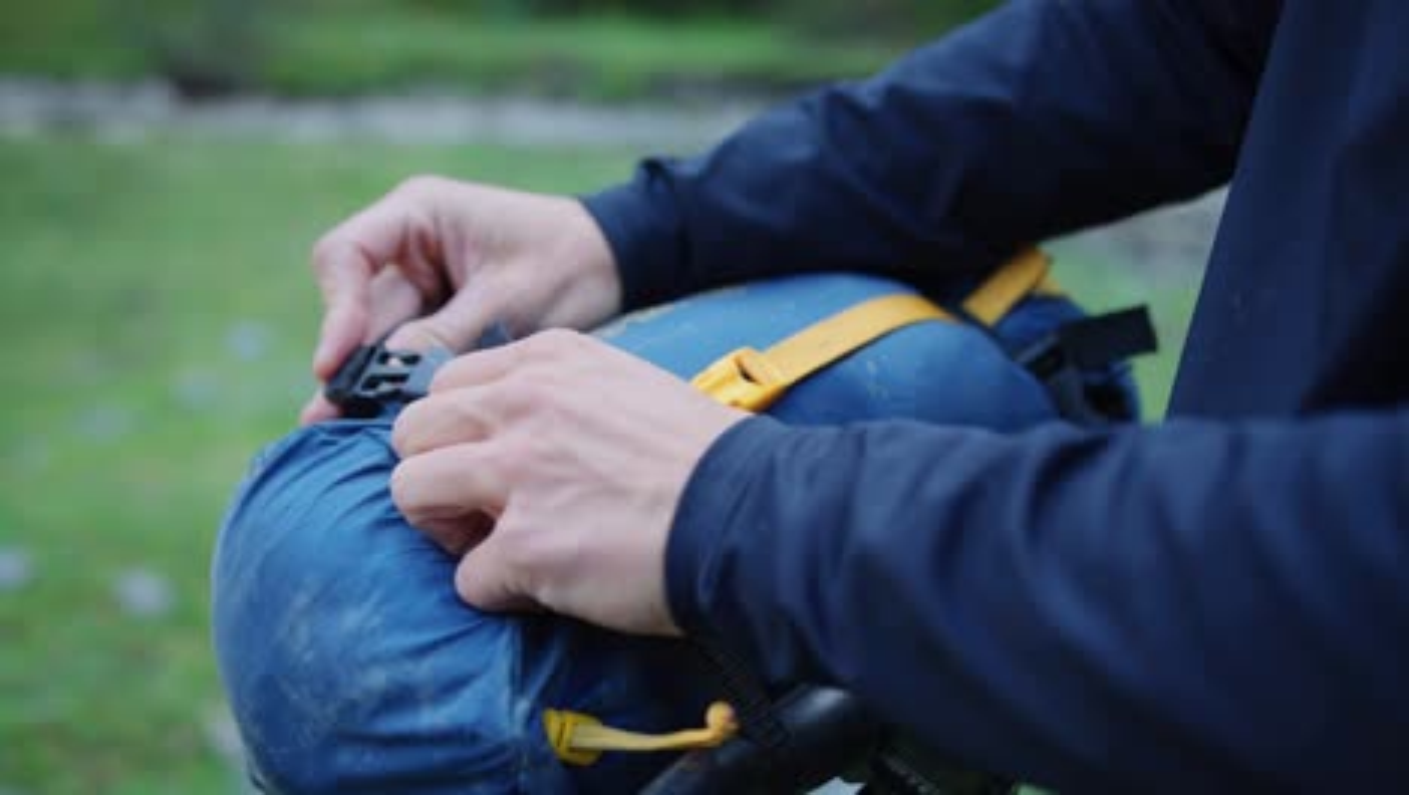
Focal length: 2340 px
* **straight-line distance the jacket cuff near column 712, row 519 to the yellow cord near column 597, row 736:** 12.0 cm
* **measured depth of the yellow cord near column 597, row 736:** 93.1 cm
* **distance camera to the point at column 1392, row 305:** 89.7 cm
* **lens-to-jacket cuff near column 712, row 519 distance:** 86.4 cm
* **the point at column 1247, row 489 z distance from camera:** 79.7 cm
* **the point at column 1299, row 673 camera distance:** 78.1 cm
